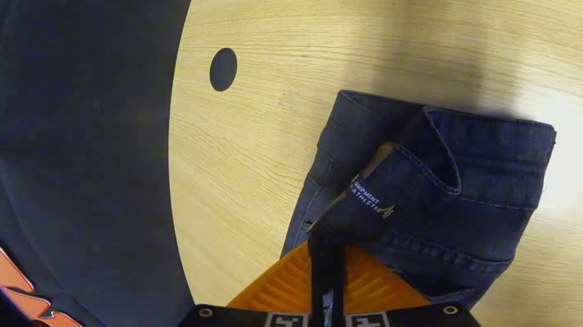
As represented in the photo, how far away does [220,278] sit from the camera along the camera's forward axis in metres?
0.42

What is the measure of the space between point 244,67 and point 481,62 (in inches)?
9.00

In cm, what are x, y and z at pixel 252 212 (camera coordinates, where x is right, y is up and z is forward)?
(-4.7, -6.7, 30.4)

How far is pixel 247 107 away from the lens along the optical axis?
0.883 feet

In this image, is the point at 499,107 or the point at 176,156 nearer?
the point at 499,107

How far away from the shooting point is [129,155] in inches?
14.29

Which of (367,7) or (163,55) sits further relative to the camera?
(163,55)

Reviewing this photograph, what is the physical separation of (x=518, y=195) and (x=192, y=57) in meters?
0.41

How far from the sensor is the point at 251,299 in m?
0.09

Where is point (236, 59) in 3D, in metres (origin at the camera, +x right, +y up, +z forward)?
(-0.066, 0.131, 0.268)

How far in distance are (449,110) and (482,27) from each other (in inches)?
2.90

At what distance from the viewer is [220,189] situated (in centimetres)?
33.6

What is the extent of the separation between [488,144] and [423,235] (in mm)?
75

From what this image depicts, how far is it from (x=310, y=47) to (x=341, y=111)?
2.90 inches

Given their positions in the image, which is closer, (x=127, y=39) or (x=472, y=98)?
(x=472, y=98)

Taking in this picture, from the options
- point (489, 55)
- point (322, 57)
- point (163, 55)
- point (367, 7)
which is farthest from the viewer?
point (163, 55)

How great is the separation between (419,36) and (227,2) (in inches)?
9.87

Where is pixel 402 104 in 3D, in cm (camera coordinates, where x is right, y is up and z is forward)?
(7.5, 4.5, 16.1)

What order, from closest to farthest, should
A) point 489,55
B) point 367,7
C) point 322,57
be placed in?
point 489,55 < point 367,7 < point 322,57

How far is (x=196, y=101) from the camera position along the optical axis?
335mm

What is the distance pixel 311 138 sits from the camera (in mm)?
225

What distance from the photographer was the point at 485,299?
144mm

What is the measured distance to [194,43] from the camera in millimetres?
322
